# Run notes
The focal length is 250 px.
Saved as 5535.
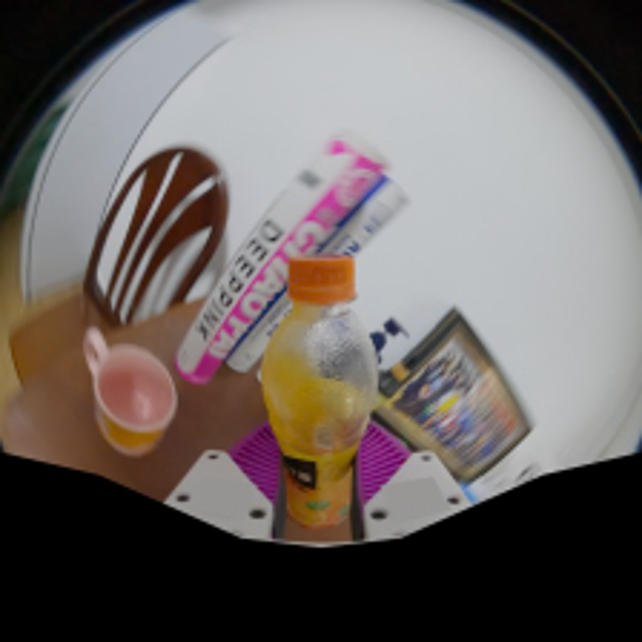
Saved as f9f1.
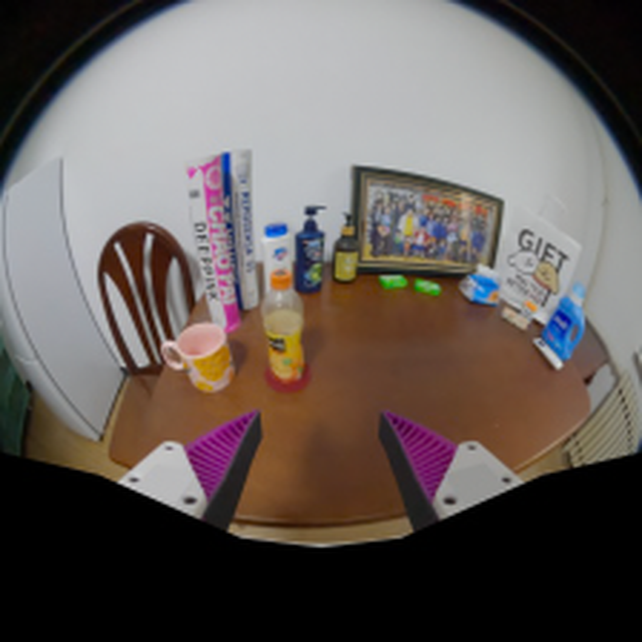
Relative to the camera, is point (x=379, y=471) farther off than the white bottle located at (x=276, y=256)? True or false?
False.

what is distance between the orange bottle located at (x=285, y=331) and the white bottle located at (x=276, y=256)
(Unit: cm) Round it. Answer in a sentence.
Going straight from the orange bottle located at (x=285, y=331) to the white bottle located at (x=276, y=256) covers 29 cm.

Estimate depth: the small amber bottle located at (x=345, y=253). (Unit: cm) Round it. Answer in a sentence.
From the lens, the small amber bottle located at (x=345, y=253) is about 69 cm away.

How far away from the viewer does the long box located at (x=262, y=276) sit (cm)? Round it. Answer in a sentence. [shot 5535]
The scene depth at the long box located at (x=262, y=276) is 26 cm.

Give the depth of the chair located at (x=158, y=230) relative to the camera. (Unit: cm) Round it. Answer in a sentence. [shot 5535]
Seen from the camera, the chair located at (x=158, y=230) lies at a depth of 52 cm.

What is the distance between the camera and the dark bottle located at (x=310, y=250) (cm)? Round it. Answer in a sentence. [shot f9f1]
The dark bottle located at (x=310, y=250) appears at a camera distance of 63 cm.

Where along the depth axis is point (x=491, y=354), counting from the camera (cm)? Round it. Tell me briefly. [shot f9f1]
From the lens, point (x=491, y=354) is about 52 cm away.

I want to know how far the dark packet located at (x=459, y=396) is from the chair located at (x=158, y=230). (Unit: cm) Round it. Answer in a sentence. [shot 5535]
The chair located at (x=158, y=230) lies at a distance from the dark packet located at (x=459, y=396) of about 93 cm.

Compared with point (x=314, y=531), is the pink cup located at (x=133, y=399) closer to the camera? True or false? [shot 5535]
True.

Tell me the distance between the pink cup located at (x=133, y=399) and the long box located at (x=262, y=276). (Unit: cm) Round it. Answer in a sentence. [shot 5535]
The pink cup located at (x=133, y=399) and the long box located at (x=262, y=276) are 21 cm apart.

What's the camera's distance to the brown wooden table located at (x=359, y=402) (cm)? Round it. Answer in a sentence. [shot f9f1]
The range from the camera to the brown wooden table located at (x=359, y=402) is 43 cm.

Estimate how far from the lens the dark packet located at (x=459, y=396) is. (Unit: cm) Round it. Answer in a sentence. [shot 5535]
The estimated depth of the dark packet located at (x=459, y=396) from the camera is 61 cm.

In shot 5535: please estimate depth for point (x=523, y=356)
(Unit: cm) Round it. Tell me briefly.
Point (x=523, y=356) is at a depth of 58 cm.

